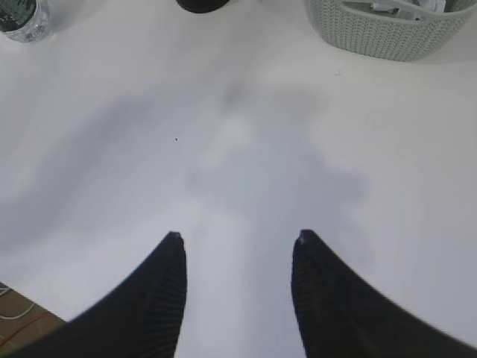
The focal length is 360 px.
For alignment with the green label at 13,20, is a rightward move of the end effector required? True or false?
False.

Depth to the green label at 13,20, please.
Roughly 0.430 metres.

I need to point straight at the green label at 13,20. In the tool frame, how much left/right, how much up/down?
Left: 0.253 metres, up: 0.049 metres.

